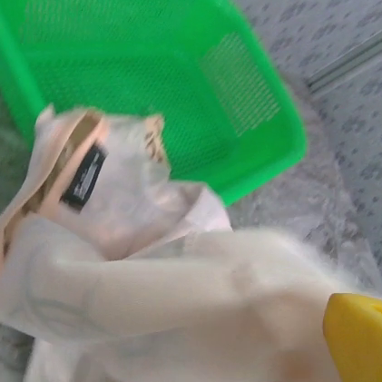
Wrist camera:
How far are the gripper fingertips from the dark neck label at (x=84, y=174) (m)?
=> approximately 0.151 meters
